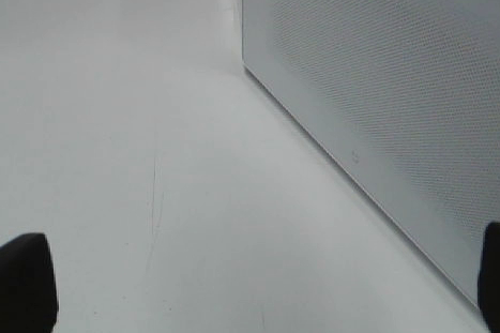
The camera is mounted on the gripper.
How much should the claw move across and up or down to aim at the microwave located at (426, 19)? Use mm.
99 millimetres to the right; 15 millimetres up.
Project the fingertip-to-microwave vector onto the approach axis: how long is it? Use mm.
Approx. 210 millimetres.
